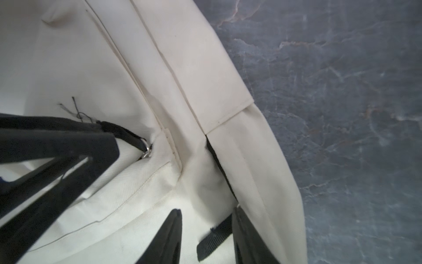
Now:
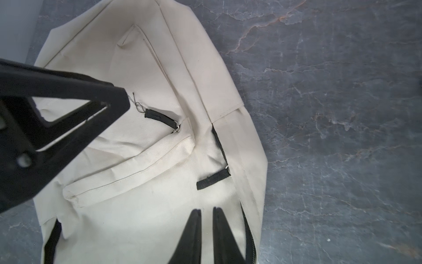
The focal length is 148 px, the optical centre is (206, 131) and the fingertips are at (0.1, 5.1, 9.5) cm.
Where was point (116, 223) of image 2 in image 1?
out of view
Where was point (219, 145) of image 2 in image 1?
[220, 169]
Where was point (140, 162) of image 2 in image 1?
[93, 209]
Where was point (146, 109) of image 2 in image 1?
[98, 121]
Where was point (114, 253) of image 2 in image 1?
out of view
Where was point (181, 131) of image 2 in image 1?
[155, 155]
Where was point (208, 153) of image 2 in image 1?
[203, 181]
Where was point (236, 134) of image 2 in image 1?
[246, 151]
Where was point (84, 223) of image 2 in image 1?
out of view
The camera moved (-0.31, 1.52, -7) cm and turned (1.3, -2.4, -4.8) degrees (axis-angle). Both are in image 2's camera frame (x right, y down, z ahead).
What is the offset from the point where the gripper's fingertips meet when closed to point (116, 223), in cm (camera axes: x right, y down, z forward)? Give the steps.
Same point in image 1: out of view, so can't triangulate
Depth by eye ≈ 20.8 cm
Right of the camera ≈ -12.7 cm
Down from the camera ≈ 12.1 cm
Offset = (right, down, depth) - fingertips = (-12.7, 12.1, 20.8) - (0.1, 5.1, 9.5) = (-12.8, 7.0, 11.3) cm
Is that point where the fingertips would close? no
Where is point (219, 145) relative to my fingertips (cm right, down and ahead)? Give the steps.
Same point in image 1: (220, 169)
Lens distortion: small
With the camera's turn undone = (220, 169) rotated by (-1.3, 2.4, 4.8) degrees = (223, 174)
Disparity in y = 174 - 145 = 29 px
Pixels from centre = 174 - 131 = 43 px
Depth = (focal length · move down - pixels from centre · move ahead) / disparity = (148 · 1.52 - 43 · (-7)) / 29 = (224.96 - (-301)) / 29 = 525.96 / 29 = 18.1 cm
Right of the camera ≈ 1.6 cm
Down from the camera ≈ 1.5 cm
Offset = (right, down, depth) - fingertips = (1.6, 1.5, 18.1) - (0.1, 5.1, 9.5) = (1.5, -3.6, 8.6) cm
Is that point where the fingertips would close? no
